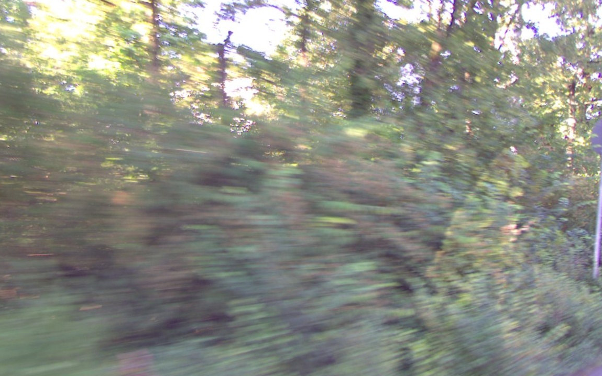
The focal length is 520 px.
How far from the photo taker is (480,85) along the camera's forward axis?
12089 mm

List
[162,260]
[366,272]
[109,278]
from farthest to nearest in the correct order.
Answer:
[366,272]
[109,278]
[162,260]

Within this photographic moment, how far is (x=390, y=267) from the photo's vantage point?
16.1ft

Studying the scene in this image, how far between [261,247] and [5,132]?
2021mm

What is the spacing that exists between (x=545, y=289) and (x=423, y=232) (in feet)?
7.32

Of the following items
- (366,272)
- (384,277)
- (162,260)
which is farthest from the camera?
(384,277)

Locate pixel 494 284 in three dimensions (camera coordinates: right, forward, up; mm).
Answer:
(1908, 5527, -943)

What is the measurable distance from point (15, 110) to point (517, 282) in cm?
448

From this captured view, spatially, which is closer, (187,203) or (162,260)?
(162,260)

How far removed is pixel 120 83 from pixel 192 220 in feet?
3.40

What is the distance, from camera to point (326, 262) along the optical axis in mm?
4066

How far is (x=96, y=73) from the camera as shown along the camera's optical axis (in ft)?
11.5

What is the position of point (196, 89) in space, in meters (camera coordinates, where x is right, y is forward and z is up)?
(-0.71, 3.50, 0.64)

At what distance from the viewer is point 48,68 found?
3.51m

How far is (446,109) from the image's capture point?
6.65 metres

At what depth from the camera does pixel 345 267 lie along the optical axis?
3.76 m

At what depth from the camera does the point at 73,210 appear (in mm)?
3362

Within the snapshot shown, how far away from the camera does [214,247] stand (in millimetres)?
3308

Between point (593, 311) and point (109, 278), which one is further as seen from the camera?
point (593, 311)

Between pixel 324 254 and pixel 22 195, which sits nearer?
pixel 22 195

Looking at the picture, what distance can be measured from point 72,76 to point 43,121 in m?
0.37

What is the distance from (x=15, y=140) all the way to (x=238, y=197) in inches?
62.8

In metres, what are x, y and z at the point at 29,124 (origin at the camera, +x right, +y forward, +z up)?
(-1.92, 3.47, 0.44)
